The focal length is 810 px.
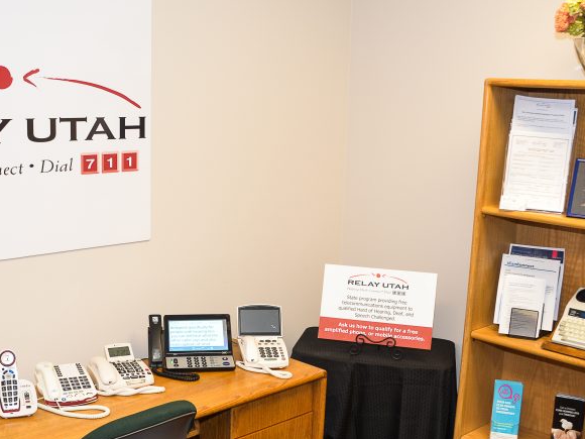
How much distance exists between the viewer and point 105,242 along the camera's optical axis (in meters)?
3.05

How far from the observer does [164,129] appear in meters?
3.18

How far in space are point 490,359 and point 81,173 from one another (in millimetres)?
1828

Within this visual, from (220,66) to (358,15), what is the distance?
2.78 ft

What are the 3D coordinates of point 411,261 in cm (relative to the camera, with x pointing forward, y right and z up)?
(378, 55, -20)

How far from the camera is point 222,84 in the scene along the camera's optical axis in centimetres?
338

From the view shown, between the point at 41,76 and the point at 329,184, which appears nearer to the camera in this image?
the point at 41,76

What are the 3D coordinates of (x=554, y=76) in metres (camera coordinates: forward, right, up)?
(3.25, 1.02, 0.56)

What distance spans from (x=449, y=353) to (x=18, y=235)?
1865mm

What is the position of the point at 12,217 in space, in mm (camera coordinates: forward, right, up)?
(2769, -974, 7)

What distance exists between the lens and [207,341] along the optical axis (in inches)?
123

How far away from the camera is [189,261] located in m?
3.36

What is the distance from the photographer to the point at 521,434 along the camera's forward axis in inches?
133

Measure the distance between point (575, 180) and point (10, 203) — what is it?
2.01 m

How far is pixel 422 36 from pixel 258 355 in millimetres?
1584

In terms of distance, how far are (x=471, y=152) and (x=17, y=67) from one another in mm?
1894

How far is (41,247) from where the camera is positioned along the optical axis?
2863 mm

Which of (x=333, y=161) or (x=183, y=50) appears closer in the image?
(x=183, y=50)

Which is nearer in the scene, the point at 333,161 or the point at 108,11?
the point at 108,11

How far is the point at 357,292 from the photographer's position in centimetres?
345

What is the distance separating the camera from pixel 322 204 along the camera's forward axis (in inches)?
154
